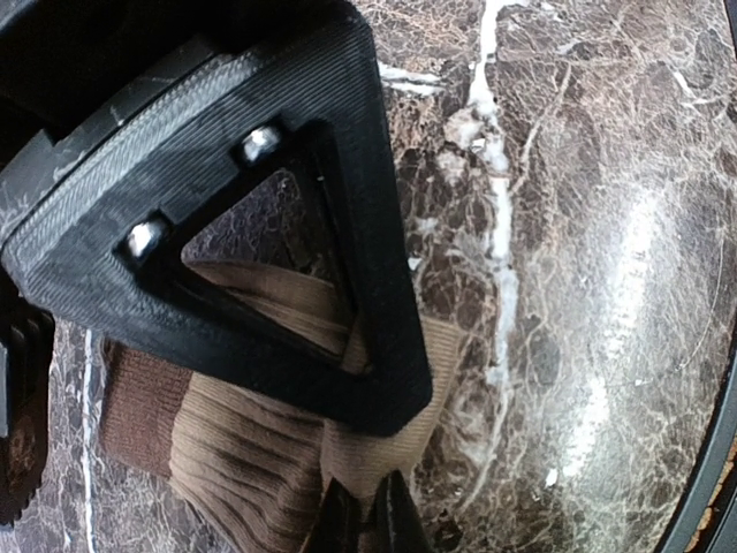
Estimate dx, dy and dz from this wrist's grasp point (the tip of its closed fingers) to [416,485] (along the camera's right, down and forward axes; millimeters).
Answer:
(13, 3, 5)

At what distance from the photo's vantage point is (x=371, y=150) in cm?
6.2

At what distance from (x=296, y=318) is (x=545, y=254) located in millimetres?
69

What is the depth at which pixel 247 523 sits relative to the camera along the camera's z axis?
10.3cm

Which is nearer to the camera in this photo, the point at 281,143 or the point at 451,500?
the point at 281,143

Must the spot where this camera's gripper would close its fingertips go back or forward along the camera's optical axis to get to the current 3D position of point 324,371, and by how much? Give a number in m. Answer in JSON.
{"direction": "back", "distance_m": 0.021}

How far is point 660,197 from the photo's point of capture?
0.090 metres

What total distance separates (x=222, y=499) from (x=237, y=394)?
0.036 meters

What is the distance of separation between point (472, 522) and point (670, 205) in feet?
0.348

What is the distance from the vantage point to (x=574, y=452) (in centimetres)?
8.6

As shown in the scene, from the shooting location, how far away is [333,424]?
9.3cm

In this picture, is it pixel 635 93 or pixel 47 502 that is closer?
pixel 635 93

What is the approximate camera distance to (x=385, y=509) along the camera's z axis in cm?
7.2

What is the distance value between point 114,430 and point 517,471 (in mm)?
135

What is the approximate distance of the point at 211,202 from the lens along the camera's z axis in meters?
0.053

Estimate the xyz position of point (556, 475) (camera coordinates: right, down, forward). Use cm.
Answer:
(5.2, 5.2, 8.6)

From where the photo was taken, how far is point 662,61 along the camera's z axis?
95 millimetres

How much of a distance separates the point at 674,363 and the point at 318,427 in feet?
0.330

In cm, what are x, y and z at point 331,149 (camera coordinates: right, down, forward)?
(-0.4, -2.0, 6.0)

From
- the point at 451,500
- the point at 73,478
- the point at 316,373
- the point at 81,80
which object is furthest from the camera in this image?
the point at 73,478

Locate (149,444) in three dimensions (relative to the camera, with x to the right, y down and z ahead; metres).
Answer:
(-0.076, 0.060, 0.120)

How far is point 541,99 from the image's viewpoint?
10.7cm

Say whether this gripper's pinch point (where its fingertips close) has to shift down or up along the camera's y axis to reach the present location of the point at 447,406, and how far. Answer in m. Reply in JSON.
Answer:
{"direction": "up", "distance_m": 0.020}

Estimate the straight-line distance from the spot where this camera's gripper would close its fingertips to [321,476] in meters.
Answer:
0.014

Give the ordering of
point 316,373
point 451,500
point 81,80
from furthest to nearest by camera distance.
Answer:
1. point 451,500
2. point 316,373
3. point 81,80

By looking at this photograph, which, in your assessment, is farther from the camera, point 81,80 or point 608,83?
point 608,83

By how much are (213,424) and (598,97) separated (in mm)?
162
